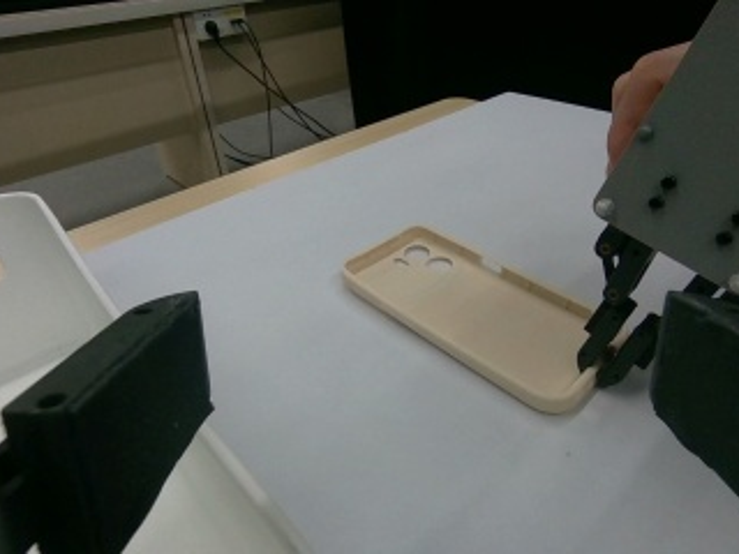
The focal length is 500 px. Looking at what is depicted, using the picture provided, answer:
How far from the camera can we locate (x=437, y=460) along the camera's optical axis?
8.58 inches

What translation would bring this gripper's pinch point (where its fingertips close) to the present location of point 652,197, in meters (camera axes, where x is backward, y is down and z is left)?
(-0.054, -0.035, -0.083)

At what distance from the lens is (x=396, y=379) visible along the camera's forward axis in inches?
10.25

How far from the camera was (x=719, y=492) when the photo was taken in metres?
0.196

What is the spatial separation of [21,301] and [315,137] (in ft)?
6.441

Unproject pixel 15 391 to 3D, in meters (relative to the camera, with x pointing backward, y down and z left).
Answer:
(-0.272, 0.061, 0.188)

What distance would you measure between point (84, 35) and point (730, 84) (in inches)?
64.62

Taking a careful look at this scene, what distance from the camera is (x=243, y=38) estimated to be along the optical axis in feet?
5.310

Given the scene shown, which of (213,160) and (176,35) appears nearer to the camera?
(176,35)

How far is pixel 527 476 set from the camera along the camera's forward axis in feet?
0.685

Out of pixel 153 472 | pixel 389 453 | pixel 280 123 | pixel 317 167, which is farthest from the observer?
pixel 280 123

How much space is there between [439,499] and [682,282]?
22.1 cm

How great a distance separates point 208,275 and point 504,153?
1.042ft

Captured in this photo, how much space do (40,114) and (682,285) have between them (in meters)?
1.620

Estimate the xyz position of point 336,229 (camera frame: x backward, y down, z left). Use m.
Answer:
(-0.397, -0.037, 0.026)

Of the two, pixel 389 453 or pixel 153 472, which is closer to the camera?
pixel 153 472

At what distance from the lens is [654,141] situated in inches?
6.35

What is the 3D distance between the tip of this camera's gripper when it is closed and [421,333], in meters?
0.175

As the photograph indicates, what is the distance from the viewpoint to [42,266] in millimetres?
271

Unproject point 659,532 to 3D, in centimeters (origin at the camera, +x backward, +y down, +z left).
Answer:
(-18.5, 9.8, -11.1)

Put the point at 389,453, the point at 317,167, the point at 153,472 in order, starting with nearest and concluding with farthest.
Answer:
the point at 153,472
the point at 389,453
the point at 317,167

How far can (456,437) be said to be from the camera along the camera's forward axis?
22.8cm

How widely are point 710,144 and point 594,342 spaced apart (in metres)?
0.118

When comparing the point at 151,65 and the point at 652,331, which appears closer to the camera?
the point at 652,331

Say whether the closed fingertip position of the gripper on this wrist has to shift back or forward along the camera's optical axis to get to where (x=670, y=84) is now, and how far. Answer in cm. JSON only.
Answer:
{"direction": "forward", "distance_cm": 3.8}

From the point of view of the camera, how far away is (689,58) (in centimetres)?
14.6

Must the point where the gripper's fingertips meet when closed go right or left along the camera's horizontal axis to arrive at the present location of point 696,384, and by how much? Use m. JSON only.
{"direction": "right", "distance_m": 0.040}
